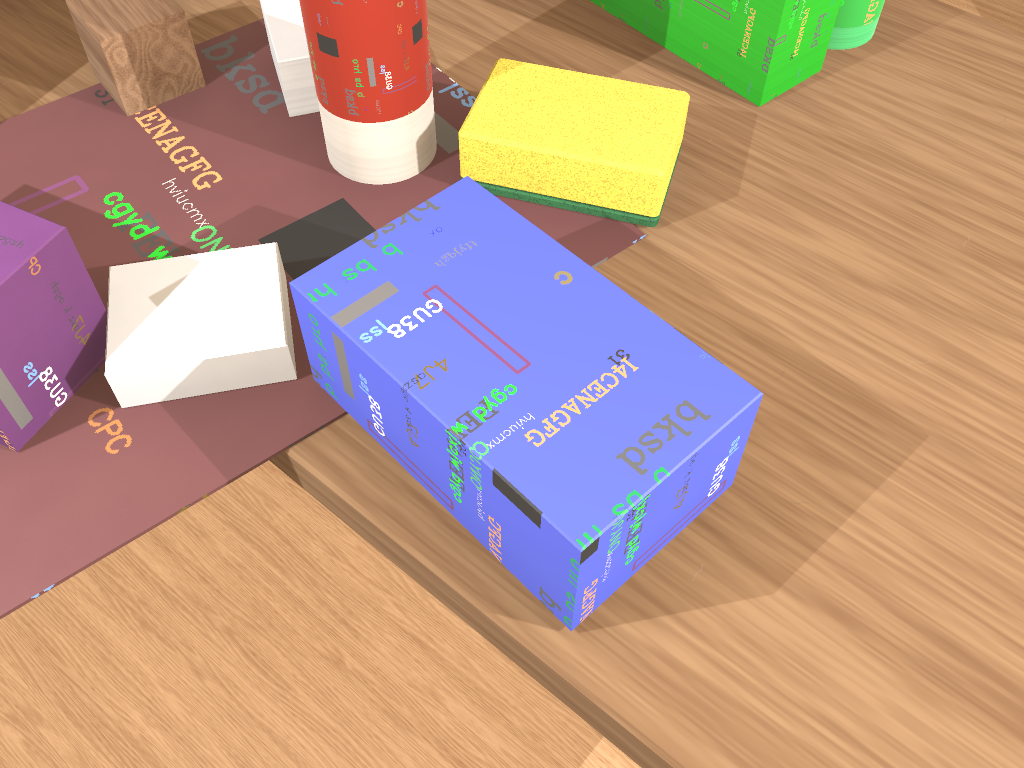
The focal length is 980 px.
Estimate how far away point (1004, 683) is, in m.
0.360
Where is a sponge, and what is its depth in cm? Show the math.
Pixel: (574, 141)
Edge pixels: (466, 117), (676, 161)
Apparent size = sqrt((676 - 466)^2 + (161 - 117)^2) = 215 px
Real size: about 10.8 cm
Depth = focal length * real size / apparent size = 980 * 10.8 / 215 = 49.2 cm
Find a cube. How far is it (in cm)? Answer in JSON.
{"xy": [138, 50], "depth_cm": 53.4}
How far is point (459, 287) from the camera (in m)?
0.389
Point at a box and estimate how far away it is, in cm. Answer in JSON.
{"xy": [198, 325], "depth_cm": 42.8}
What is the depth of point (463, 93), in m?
0.571
